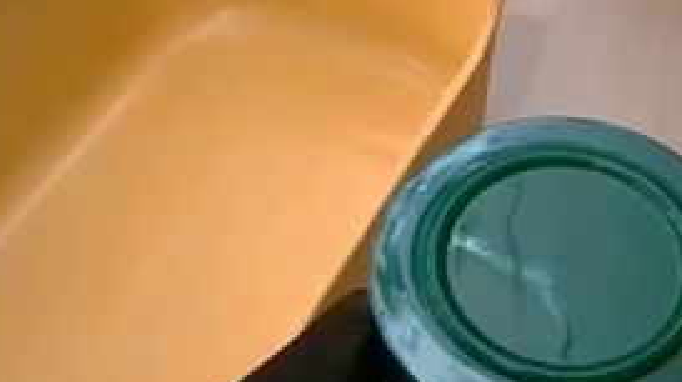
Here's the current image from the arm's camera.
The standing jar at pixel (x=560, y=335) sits 8.9 cm from the camera.
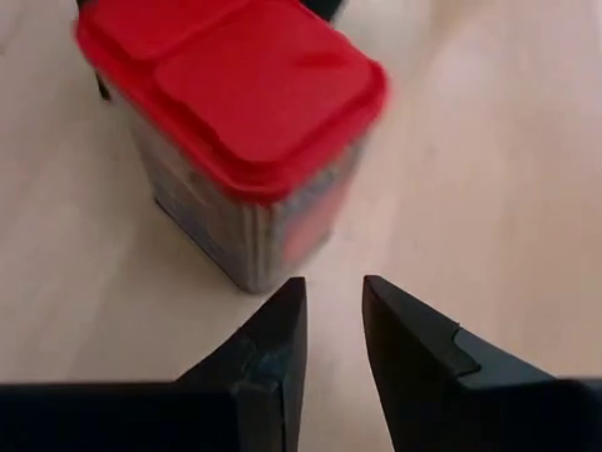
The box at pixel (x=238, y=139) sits 8.1 cm from the camera.
